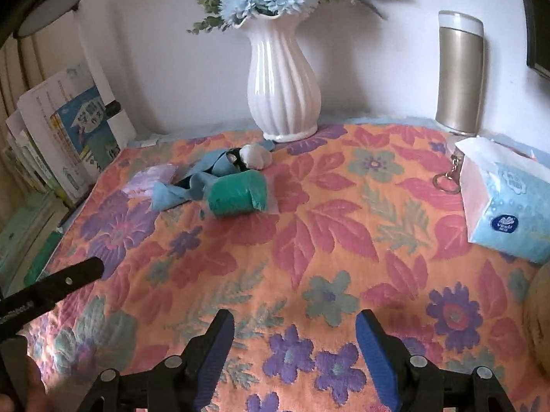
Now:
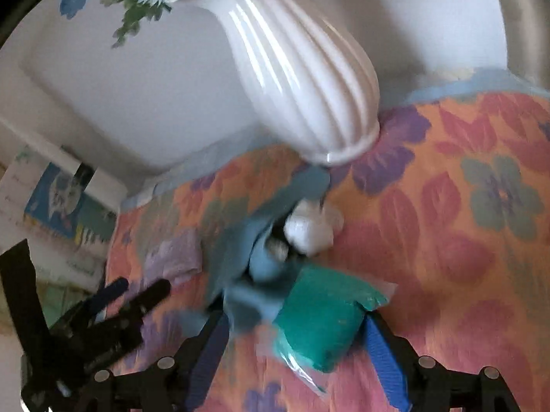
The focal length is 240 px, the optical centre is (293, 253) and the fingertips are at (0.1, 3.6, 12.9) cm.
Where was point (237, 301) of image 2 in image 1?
[197, 178]
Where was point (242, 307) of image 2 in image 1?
[199, 181]
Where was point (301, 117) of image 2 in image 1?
[269, 112]
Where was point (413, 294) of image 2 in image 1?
[295, 190]
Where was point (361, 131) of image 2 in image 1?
[300, 127]
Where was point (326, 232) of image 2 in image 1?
[260, 158]
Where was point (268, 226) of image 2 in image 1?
[231, 149]
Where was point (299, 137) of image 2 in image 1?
[265, 119]
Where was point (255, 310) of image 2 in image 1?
[206, 186]
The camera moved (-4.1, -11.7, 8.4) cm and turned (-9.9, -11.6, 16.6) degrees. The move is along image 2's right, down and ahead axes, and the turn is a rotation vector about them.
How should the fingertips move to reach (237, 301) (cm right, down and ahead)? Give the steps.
Same point in image 1: (197, 178)
Lens distortion: large, but it has little effect on this depth
Corrected for the turn = (197, 178) rotated by (9.9, 11.6, -16.6) degrees = (223, 161)
Disparity in y = 161 − 301 = -140 px
Pixels from centre = 161 − 253 = -92 px
Depth = (focal length × move down − pixels from centre × move ahead) ÷ disparity = (240 × (-11.7) − (-92) × 8.4) ÷ (-140) = (-2808 − (-772.8)) ÷ (-140) = -2035.2 ÷ (-140) = 14.5 cm
Right of the camera = (x − centre x) × depth ÷ focal length = (237 − 293) × 14.5 ÷ 240 = -3.4 cm
Down from the camera = (y − centre y) × depth ÷ focal length = (301 − 253) × 14.5 ÷ 240 = 2.9 cm
Offset = (right, down, depth) − fingertips = (-3.4, 2.9, 14.5) − (0.1, 3.6, 12.9) = (-3.5, -0.7, 1.6) cm
Would closing now pinch that exact spot? no
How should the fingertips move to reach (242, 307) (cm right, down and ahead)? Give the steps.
Same point in image 1: (199, 181)
Lens distortion: small
Corrected for the turn = (199, 181) rotated by (9.9, 11.6, -16.6) degrees = (225, 164)
Disparity in y = 164 − 307 = -143 px
Pixels from centre = 164 − 253 = -89 px
Depth = (focal length × move down − pixels from centre × move ahead) ÷ disparity = (240 × (-11.7) − (-89) × 8.4) ÷ (-143) = (-2808 − (-747.6)) ÷ (-143) = -2060.4 ÷ (-143) = 14.4 cm
Right of the camera ≈ -3.2 cm
Down from the camera ≈ 3.3 cm
Offset = (right, down, depth) − fingertips = (-3.2, 3.3, 14.4) − (0.1, 3.6, 12.9) = (-3.3, -0.3, 1.5) cm
Would closing now pinch that exact spot? no
